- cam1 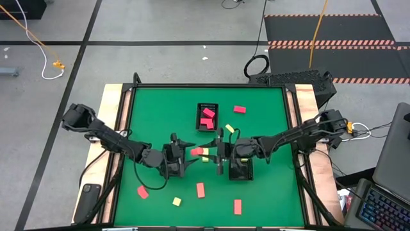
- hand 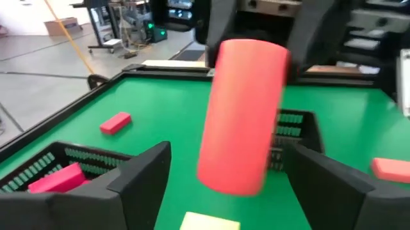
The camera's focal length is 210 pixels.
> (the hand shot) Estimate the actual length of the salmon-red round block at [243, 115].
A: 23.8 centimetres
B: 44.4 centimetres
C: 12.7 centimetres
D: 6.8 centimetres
D
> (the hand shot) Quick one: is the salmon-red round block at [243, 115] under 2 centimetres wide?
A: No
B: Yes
A
